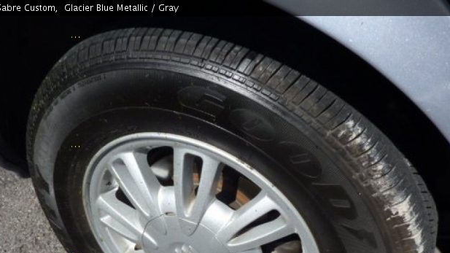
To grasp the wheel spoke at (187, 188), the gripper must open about 0.06 m.
